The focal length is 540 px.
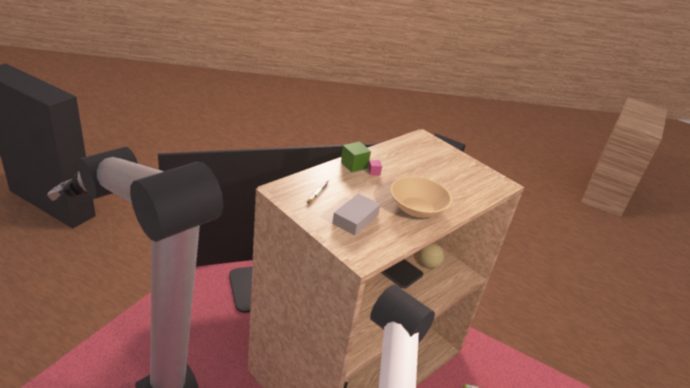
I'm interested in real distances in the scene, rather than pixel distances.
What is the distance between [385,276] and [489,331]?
1431 millimetres

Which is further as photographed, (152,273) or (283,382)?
(283,382)

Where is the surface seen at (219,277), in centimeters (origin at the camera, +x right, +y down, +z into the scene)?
(-35.8, 23.9, 155.4)

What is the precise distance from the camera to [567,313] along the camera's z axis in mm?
2648

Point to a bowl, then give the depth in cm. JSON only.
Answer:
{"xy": [420, 196], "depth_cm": 105.3}

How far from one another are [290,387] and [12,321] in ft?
5.236

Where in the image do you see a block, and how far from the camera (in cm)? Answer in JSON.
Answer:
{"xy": [375, 168], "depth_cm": 109.6}

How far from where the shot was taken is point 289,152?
129.9 cm

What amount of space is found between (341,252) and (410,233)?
0.466 ft

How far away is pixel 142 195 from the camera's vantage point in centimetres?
70.7

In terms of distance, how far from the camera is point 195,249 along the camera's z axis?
2.619 feet

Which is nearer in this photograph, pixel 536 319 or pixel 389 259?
pixel 389 259

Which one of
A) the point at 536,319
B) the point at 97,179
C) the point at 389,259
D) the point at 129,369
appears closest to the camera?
the point at 389,259

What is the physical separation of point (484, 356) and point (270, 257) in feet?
2.350

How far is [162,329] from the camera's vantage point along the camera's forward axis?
893mm

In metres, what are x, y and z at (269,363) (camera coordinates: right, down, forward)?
(-0.169, 0.378, 1.211)

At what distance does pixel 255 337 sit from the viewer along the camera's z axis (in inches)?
48.16

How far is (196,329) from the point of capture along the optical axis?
4.566 ft

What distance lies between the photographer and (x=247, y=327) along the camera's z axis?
4.656ft
